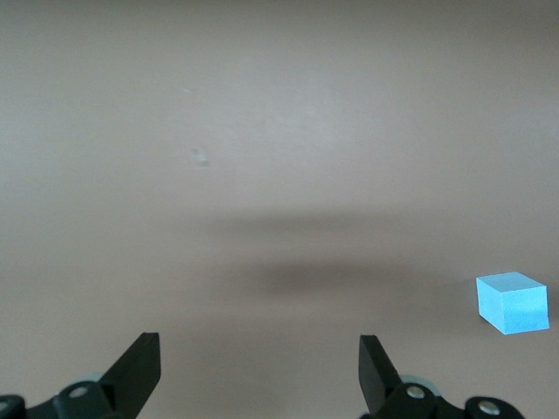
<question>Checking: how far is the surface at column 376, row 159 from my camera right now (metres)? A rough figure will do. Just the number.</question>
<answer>0.47</answer>
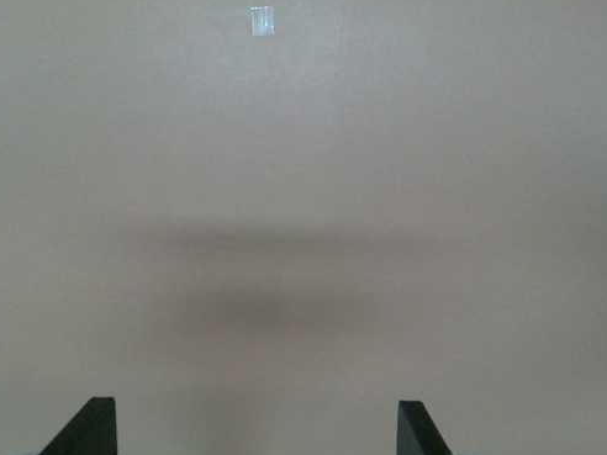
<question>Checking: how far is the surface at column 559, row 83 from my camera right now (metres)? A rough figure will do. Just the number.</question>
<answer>0.55</answer>
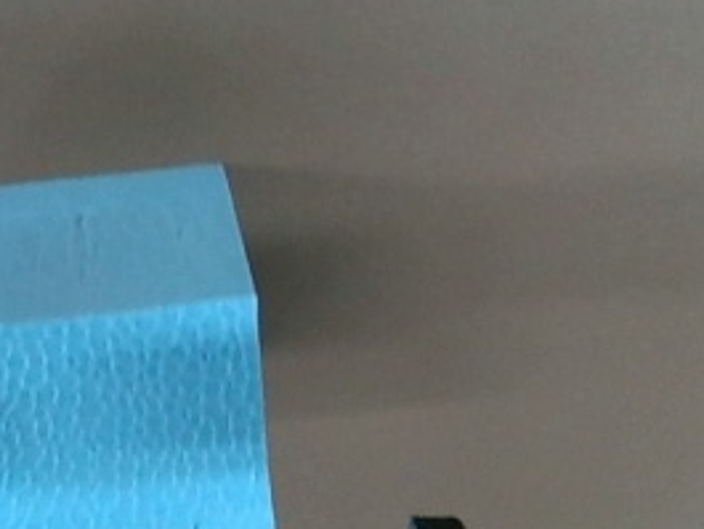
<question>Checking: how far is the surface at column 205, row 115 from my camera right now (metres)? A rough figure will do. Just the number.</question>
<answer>0.23</answer>
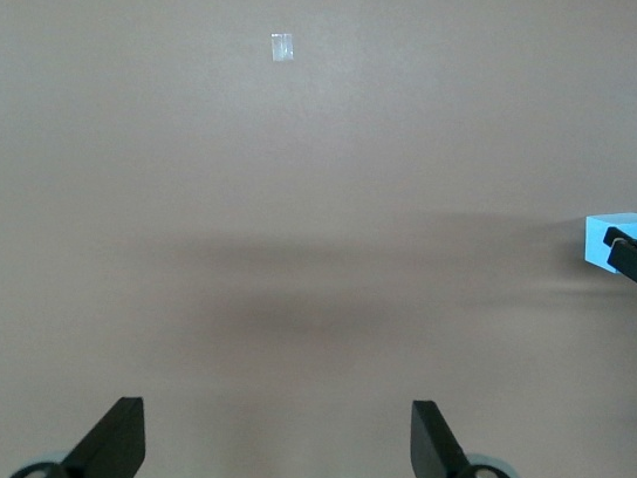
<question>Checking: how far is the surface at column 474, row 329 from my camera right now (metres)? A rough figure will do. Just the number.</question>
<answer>0.62</answer>
